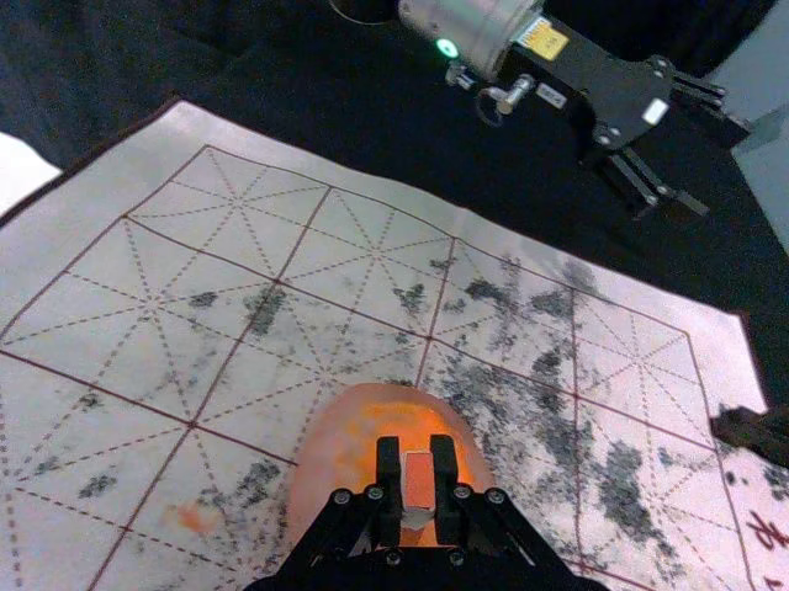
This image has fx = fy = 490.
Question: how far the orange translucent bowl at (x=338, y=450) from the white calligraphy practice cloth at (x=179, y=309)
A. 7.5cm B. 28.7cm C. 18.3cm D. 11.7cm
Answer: D. 11.7cm

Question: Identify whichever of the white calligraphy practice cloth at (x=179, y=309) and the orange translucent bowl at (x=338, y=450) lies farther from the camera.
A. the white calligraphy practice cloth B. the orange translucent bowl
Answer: A. the white calligraphy practice cloth

